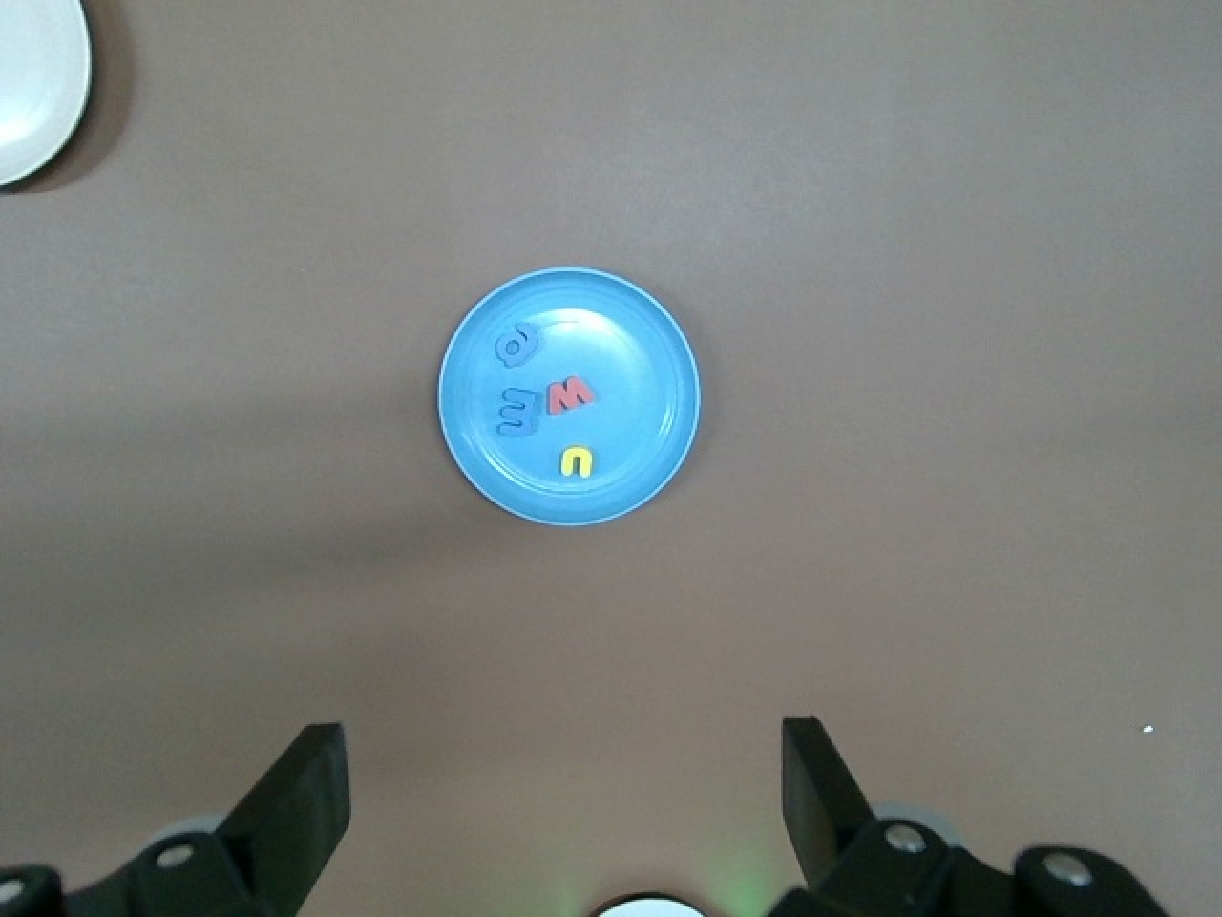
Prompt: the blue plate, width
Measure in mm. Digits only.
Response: 197

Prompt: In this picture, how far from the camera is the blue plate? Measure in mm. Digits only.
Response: 573

